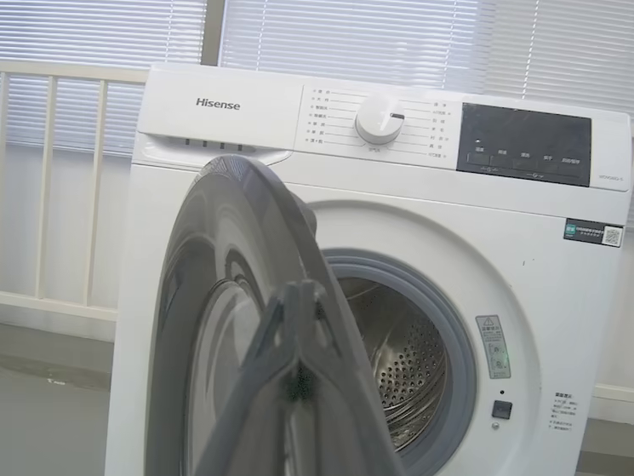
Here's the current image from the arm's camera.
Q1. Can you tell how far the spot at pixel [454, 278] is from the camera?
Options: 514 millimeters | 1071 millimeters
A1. 514 millimeters

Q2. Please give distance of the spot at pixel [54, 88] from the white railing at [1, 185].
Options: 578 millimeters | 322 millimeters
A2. 322 millimeters

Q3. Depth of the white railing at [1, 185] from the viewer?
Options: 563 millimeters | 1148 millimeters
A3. 1148 millimeters

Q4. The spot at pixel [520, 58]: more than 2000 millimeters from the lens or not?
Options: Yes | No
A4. No

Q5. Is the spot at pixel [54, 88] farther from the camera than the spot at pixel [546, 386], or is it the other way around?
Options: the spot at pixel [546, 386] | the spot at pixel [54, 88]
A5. the spot at pixel [54, 88]

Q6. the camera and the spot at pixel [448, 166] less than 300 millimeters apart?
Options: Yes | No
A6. No

